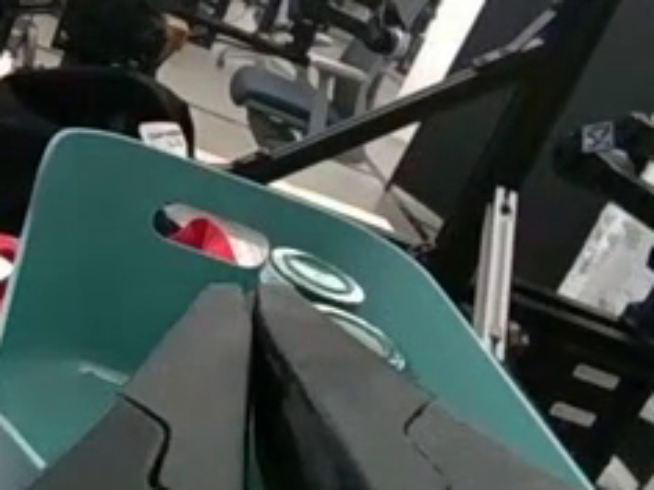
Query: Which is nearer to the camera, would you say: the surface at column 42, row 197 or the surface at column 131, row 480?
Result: The surface at column 131, row 480.
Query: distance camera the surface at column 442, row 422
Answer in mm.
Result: 74mm.
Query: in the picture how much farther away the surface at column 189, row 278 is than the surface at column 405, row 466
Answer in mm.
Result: 381mm.
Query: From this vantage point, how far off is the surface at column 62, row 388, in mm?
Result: 420mm.
